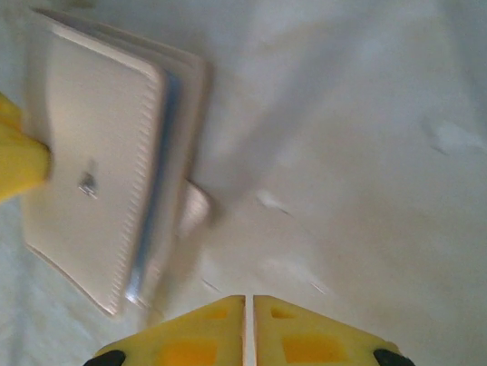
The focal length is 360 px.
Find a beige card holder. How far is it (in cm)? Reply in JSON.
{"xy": [103, 220], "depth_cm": 13.4}
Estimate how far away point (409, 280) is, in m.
0.090
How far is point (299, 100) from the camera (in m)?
0.098
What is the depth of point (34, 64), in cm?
13.5
